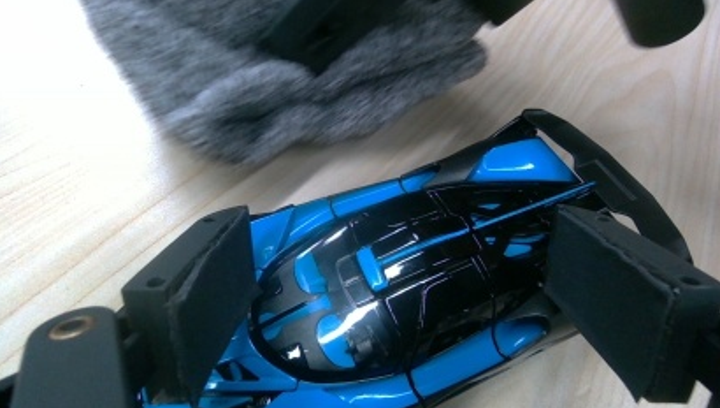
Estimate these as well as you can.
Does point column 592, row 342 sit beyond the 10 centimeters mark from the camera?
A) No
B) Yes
A
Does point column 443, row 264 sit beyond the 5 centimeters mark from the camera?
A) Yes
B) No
A
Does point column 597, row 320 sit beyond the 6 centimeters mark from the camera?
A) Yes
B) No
A
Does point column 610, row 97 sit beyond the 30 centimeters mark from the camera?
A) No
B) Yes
A
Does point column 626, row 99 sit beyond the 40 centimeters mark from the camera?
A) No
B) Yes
A
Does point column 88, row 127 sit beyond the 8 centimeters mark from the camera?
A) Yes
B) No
A
